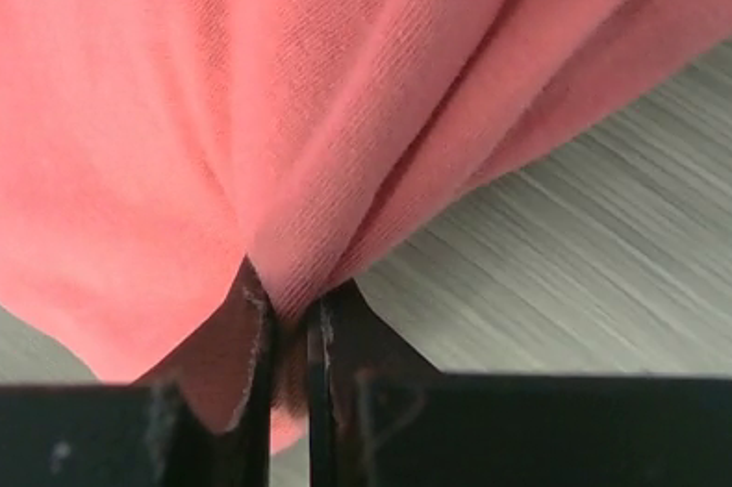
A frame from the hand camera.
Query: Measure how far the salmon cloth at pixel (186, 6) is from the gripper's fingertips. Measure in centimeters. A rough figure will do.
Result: The distance from the fingertips to the salmon cloth is 6 cm.
